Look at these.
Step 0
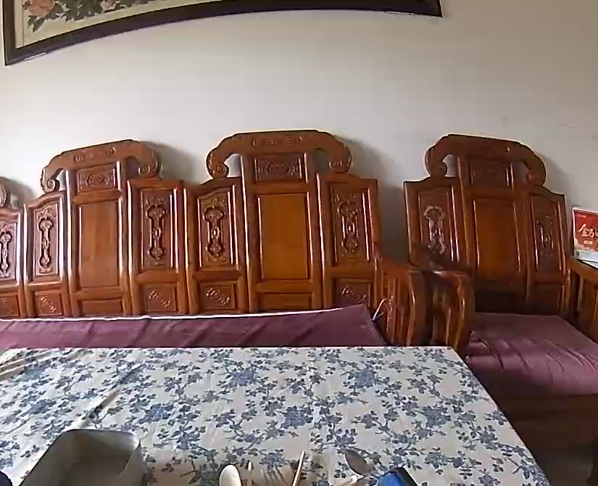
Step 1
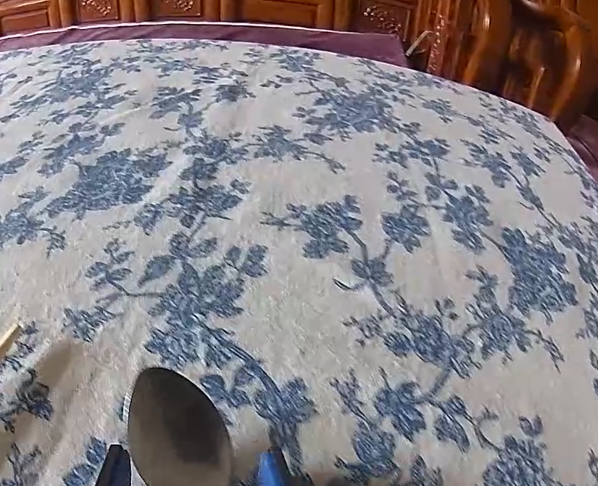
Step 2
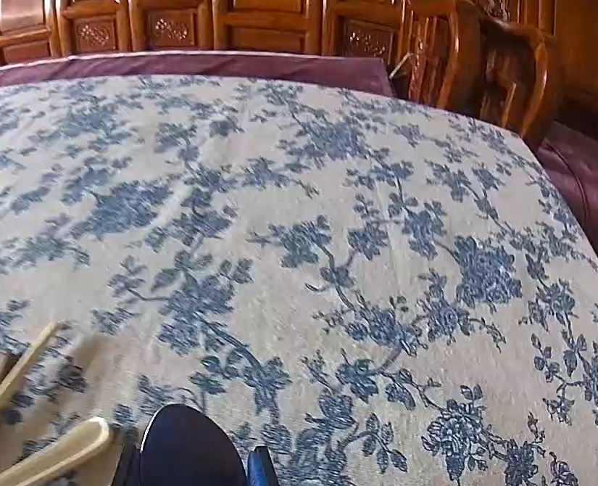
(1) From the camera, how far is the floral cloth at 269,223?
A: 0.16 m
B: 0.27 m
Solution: B: 0.27 m
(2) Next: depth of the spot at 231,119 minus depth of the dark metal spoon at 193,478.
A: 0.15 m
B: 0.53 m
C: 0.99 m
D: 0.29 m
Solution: D: 0.29 m
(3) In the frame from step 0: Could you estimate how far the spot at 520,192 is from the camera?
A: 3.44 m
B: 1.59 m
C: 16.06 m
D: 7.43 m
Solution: B: 1.59 m
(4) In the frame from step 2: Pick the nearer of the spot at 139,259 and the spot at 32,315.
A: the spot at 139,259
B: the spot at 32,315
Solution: B: the spot at 32,315
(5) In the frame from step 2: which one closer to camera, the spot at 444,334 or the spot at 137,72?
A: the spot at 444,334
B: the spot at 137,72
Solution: A: the spot at 444,334
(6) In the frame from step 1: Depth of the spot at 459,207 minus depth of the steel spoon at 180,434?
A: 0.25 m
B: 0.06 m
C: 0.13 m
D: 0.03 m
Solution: C: 0.13 m
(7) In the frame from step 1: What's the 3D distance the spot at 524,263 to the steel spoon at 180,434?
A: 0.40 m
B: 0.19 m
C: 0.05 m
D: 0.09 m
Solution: B: 0.19 m
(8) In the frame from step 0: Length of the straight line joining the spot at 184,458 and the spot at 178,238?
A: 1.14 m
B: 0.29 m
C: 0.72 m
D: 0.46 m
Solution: A: 1.14 m
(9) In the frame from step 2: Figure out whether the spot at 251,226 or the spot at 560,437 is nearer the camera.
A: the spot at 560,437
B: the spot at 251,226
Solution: A: the spot at 560,437
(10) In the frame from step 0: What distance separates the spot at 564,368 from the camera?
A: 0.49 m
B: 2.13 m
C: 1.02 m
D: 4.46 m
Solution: C: 1.02 m
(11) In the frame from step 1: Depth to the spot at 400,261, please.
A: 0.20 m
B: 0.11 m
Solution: A: 0.20 m
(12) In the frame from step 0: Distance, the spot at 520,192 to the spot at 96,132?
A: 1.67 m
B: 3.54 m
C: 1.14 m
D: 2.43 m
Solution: A: 1.67 m
